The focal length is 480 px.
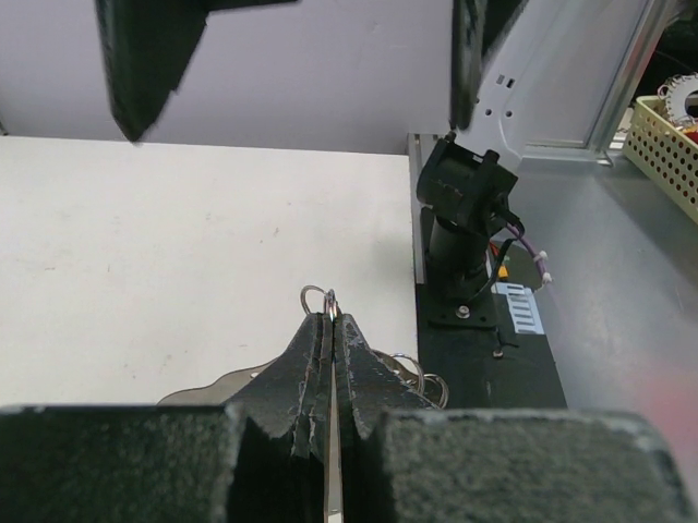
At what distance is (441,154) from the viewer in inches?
17.92

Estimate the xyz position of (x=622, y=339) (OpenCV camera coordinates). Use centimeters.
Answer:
(27.7, 7.9, 48.2)

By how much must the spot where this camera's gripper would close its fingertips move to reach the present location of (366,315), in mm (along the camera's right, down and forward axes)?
(23, 35, 339)

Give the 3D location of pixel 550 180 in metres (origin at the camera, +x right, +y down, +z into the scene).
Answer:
(0.296, -0.120, 0.703)

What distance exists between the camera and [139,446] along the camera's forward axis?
3.2 centimetres

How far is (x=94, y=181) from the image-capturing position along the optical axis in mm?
648

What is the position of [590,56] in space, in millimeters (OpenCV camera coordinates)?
(342, -291, 674)

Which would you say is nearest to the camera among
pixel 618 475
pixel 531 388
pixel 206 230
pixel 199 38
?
pixel 618 475

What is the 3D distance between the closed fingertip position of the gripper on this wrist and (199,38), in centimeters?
11.6

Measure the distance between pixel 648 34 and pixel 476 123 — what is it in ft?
1.31

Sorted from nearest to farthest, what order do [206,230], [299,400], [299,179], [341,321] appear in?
[299,400]
[341,321]
[206,230]
[299,179]

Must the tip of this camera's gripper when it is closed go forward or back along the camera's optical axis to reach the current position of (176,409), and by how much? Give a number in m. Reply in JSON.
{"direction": "back", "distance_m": 0.115}

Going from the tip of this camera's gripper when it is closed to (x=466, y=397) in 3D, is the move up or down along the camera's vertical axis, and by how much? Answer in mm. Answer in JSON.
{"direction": "down", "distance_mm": 101}

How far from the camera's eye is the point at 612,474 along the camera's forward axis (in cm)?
3.1

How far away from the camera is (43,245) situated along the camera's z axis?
548mm

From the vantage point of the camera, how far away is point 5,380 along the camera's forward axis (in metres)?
0.41

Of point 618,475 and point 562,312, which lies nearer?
point 618,475

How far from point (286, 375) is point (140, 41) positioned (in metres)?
0.11

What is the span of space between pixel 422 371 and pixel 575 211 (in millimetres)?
355

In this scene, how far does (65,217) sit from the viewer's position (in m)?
0.59

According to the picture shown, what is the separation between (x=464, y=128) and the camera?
0.418ft

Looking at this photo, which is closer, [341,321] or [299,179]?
[341,321]

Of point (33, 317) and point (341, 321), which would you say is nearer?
point (341, 321)

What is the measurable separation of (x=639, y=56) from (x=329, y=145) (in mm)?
464

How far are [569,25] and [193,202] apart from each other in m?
0.46

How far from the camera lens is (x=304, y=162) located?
0.69 metres

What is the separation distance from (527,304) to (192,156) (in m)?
0.51
